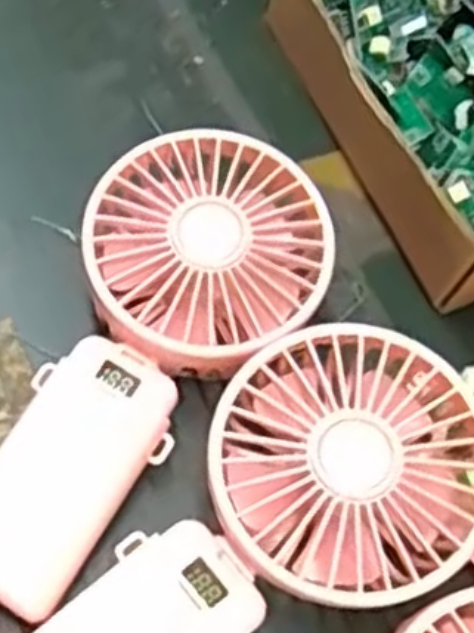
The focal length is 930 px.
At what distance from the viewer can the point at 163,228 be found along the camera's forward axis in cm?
33.0

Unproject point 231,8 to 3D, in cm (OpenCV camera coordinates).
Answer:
(-0.4, -14.1, 43.7)

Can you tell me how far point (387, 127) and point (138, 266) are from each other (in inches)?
4.31

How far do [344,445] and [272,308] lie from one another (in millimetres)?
62

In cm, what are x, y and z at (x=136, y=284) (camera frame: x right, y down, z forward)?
(-3.6, -1.1, 32.7)

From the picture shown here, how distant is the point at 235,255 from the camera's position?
33.2 cm

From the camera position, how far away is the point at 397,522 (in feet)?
1.055

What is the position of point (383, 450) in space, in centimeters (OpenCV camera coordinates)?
(4.5, 4.2, 30.0)

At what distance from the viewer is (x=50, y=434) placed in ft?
1.017

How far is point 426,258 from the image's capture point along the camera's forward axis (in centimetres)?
37.2

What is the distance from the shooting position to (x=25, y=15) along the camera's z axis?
41.1 centimetres

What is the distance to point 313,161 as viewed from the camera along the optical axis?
409 millimetres

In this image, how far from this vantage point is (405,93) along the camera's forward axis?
1.279ft

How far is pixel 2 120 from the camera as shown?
1.274ft
